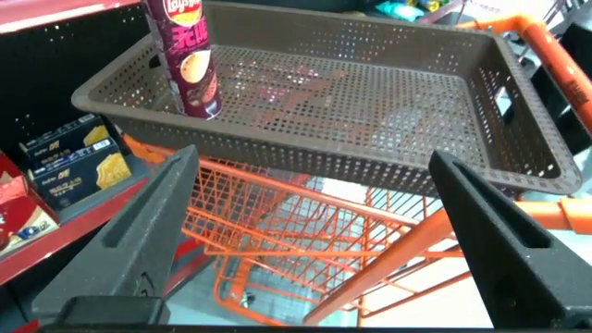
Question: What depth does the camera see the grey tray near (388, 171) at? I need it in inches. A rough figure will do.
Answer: 13 inches

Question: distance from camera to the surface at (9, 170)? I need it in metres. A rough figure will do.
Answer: 0.62 metres

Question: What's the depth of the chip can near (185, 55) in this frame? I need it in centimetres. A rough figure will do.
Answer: 36 centimetres

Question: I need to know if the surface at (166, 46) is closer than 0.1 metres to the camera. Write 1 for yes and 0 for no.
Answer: 0

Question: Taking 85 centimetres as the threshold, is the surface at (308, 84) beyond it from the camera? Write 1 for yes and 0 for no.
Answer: 0

